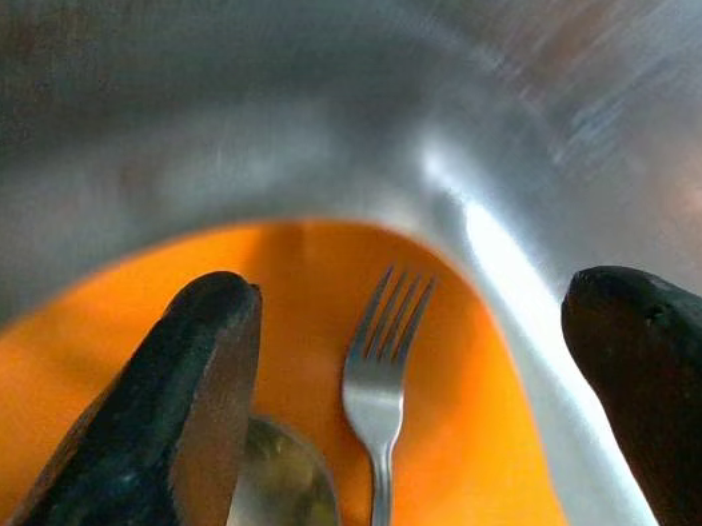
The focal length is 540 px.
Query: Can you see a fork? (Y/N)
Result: Y
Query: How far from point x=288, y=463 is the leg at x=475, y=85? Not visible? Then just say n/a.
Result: n/a
